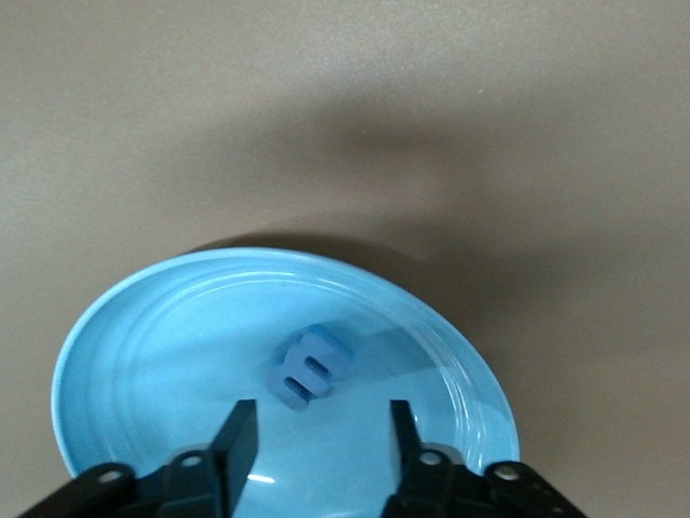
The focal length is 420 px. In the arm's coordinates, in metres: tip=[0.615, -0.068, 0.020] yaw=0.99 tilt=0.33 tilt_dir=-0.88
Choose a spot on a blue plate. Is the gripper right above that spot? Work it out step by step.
Blue plate: at (141, 356)
Going straight down, the gripper lands at: (328, 389)
Error right in the image: about -0.079 m
Error up in the image: about 0.017 m
Image right, in the arm's axes = (cos(yaw), sin(yaw)) = (cos(0.99), sin(0.99)) = (0.549, 0.836)
Image up, in the arm's axes = (-sin(yaw), cos(yaw)) = (-0.836, 0.549)
Move = error right * image right + error up * image up = -0.079 * (0.549, 0.836) + 0.017 * (-0.836, 0.549) = (-0.058, -0.057) m
Goal = tip + move = (0.615, -0.068) + (-0.058, -0.057) = (0.557, -0.125) m
Length of the move = sqrt((-0.058)^2 + (-0.057)^2) = 0.081 m
Lined up (within 0.02 m)? 0.081 >= 0.02, so no
